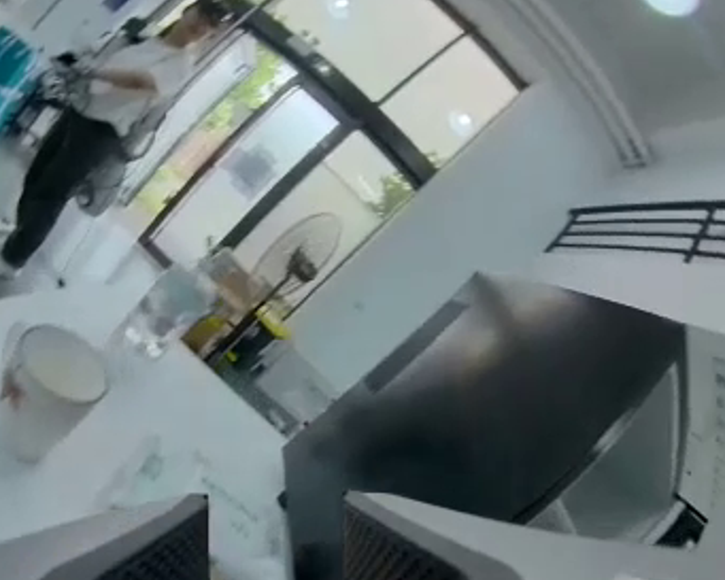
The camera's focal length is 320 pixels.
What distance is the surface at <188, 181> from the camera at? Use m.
2.9
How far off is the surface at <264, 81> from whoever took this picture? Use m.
3.0
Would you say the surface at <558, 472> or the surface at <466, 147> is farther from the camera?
surface at <466, 147>
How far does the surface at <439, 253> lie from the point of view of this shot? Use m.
3.1
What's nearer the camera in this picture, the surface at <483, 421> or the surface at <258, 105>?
surface at <483, 421>
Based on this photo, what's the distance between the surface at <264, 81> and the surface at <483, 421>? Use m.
3.7
